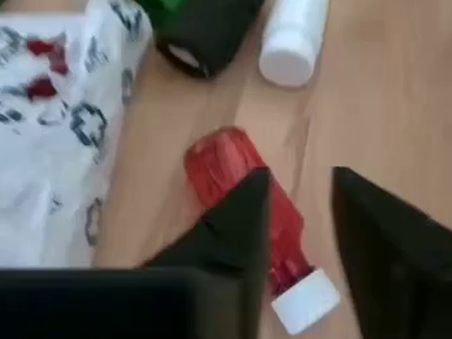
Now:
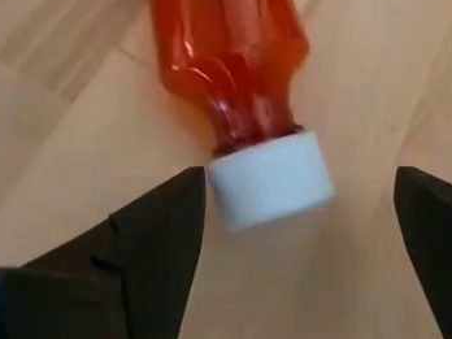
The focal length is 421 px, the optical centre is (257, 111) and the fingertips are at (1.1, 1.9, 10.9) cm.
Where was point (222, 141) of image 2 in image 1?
[276, 286]
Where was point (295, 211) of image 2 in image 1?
[319, 318]
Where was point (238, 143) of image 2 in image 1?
[284, 286]
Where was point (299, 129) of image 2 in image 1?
[313, 268]
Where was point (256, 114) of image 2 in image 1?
[288, 268]
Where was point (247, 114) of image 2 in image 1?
[284, 270]
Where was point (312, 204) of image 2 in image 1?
[327, 311]
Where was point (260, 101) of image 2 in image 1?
[292, 261]
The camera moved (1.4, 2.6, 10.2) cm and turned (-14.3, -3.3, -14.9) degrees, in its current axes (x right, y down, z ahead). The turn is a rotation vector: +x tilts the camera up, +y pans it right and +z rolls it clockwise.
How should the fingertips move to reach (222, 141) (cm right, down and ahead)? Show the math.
In image 1: (276, 286)
Lens distortion: small
Corrected for the turn = (276, 286) rotated by (14.3, 3.3, 14.9) degrees = (268, 176)
Shift in x = 268 - 222 = 46 px
Pixels from centre = 268 - 257 = 11 px
Depth = (focal length * move right - pixels from centre * move ahead) / shift = (421 * 1.4 - 11 * 10.2) / 46 = (589.4 - 112.2) / 46 = 477.2 / 46 = 10.4 cm
Right of the camera = (x - centre x) * depth / focal length = (222 - 257) * 10.4 / 421 = -0.9 cm
Down from the camera = (y - centre y) * depth / focal length = (141 - 111) * 10.4 / 421 = 0.7 cm
From the fingertips = (right, down, depth) - fingertips = (-0.9, 0.7, 10.4) - (1.1, 1.9, 10.9) = (-2.0, -1.2, -0.5) cm
Would the fingertips close on that exact spot? maybe
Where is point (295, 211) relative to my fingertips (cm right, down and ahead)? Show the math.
In image 1: (319, 318)
Lens distortion: small
Corrected for the turn = (319, 318) rotated by (14.3, 3.3, 14.9) degrees = (299, 212)
Shift in x = 299 - 295 = 4 px, too small to triangulate
Estimated depth ~ 9.9 cm
Right of the camera = (x - centre x) * depth / focal length = (295 - 257) * 9.9 / 421 = 0.9 cm
Down from the camera = (y - centre y) * depth / focal length = (211 - 111) * 9.9 / 421 = 2.4 cm
From the fingertips = (right, down, depth) - fingertips = (0.9, 2.4, 9.9) - (1.1, 1.9, 10.9) = (-0.2, 0.5, -1.0) cm
Would the fingertips close on that exact spot? yes
